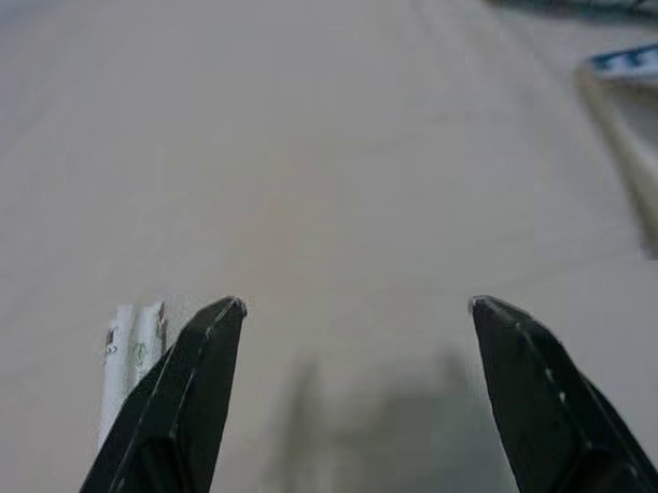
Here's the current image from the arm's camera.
The thin white strip at (x=136, y=352) — depth? Give it in millimeters. 253
Tell me the distance between point (x=211, y=424) and the thin white strip at (x=136, y=352). Give it in millimeters. 195
Please report the distance between the lens and point (x=602, y=237). Give it in millimeters. 210
Guess how far point (x=615, y=19) is from the lens. Give it in millimeters. 275
